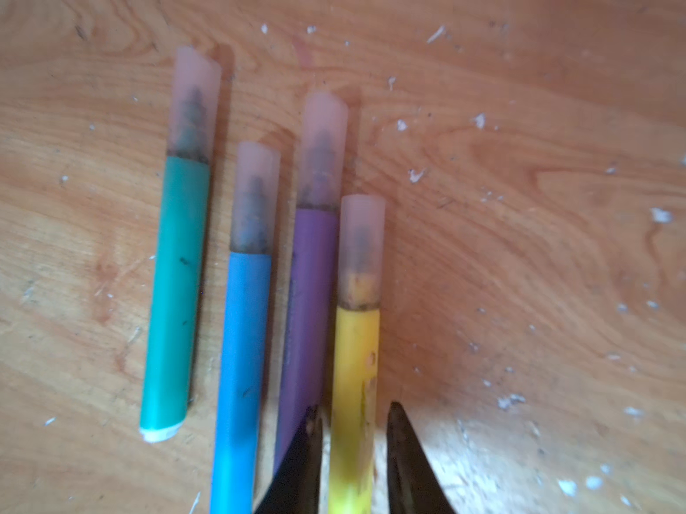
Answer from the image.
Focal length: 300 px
The arm sets a ruler down so it separates the yellow pen at (362,208) from the green pen at (196,82). Which side of the ruler is the green pen at (196,82) on in the image, right or left? Answer: Left
In image coordinates where y increases downward, which object has the smaller y value: the yellow pen at (362,208) or the green pen at (196,82)? Answer: The green pen
Splitting the image with a vertical line between the yellow pen at (362,208) and the green pen at (196,82), is the yellow pen at (362,208) in the left or right part? Answer: Right
